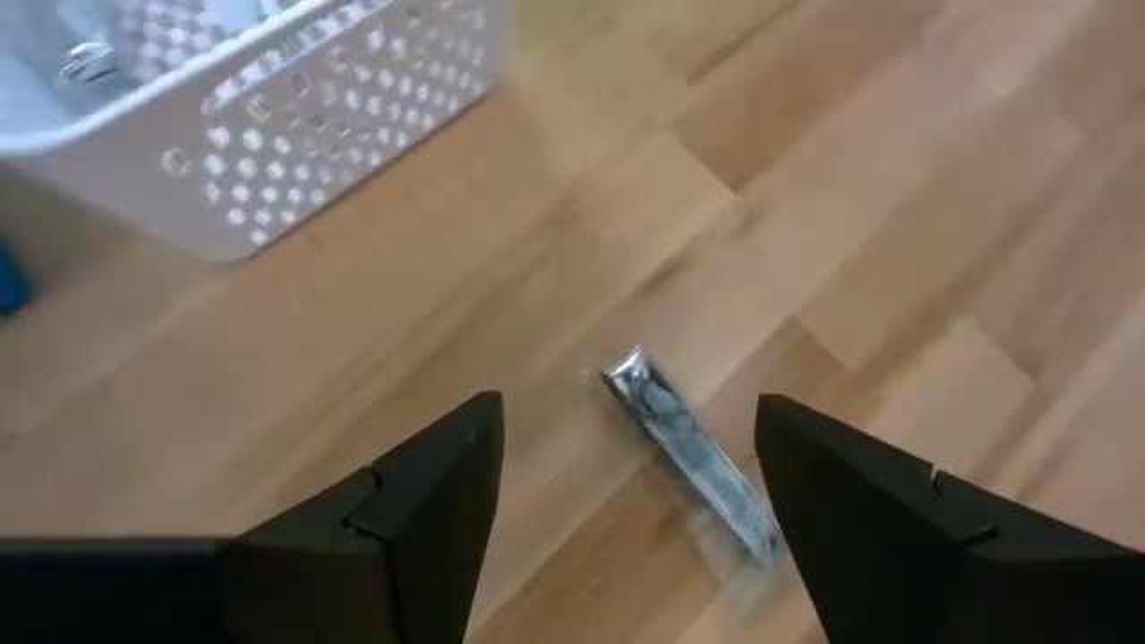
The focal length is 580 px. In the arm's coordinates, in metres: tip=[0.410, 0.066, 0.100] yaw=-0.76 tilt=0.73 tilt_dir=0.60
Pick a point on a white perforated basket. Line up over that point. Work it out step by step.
White perforated basket: pixel (228, 149)
Spot straight below the gripper: (564, 475)
Gap right in the picture ≈ -0.092 m
Gap up in the picture ≈ 0.069 m
Picture right, in the arm's axes = (cos(yaw), sin(yaw)) = (cos(-0.76), sin(-0.76)) = (0.725, -0.689)
Picture up, in the arm's axes = (-sin(yaw), cos(yaw)) = (0.689, 0.725)
Move = gap right * picture right + gap up * picture up = -0.092 * (0.725, -0.689) + 0.069 * (0.689, 0.725) = (-0.019, 0.113) m
Target = tip + move = (0.410, 0.066) + (-0.019, 0.113) = (0.391, 0.179) m
Length of the move = sqrt((-0.019)^2 + 0.113^2) = 0.115 m
Lined up before the move (within 0.02 m)? 0.115 >= 0.02, so no
